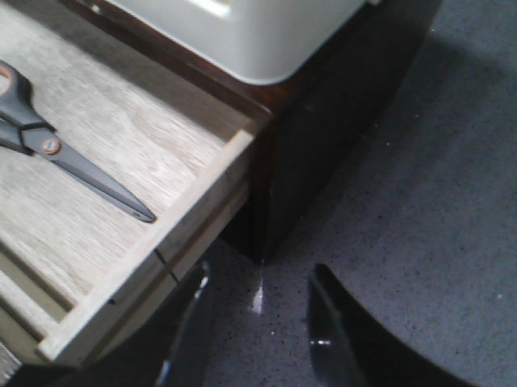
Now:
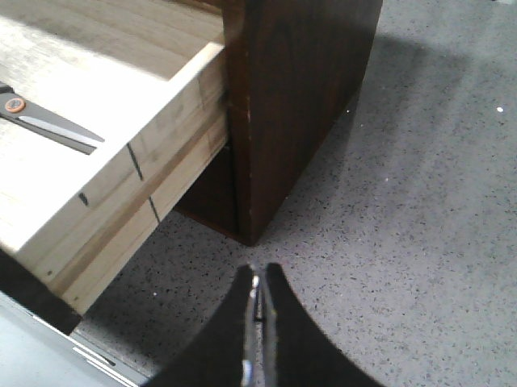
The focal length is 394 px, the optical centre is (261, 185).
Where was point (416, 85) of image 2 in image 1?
[453, 101]
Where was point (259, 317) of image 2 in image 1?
on the gripper
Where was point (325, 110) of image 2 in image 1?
[351, 138]
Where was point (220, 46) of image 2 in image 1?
[251, 136]
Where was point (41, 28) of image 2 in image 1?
[77, 44]
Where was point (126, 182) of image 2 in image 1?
[150, 273]
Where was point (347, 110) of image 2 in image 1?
[376, 125]
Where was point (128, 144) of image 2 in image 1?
[156, 249]
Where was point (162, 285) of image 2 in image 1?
hidden
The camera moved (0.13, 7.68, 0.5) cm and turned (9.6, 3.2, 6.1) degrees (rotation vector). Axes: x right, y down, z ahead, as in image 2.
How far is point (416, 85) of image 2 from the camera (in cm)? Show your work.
In image 1: (453, 101)
Lens distortion: small
Corrected for the turn = (453, 101) rotated by (-9.6, -3.2, -6.1) degrees = (416, 152)
Shift in y = 152 - 85 = 67 px
Pixels from centre = 152 - 185 = -33 px
Depth = (focal length × move down - pixels from centre × move ahead) / shift = (394 × 7.68 - (-33) × 0.5) / 67 = (3025.92 - (-16.5)) / 67 = 3042.42 / 67 = 45.4 cm
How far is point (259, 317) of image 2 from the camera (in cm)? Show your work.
In image 1: it moves with the camera, so can't triangulate
Estimated depth ≈ 10.0 cm
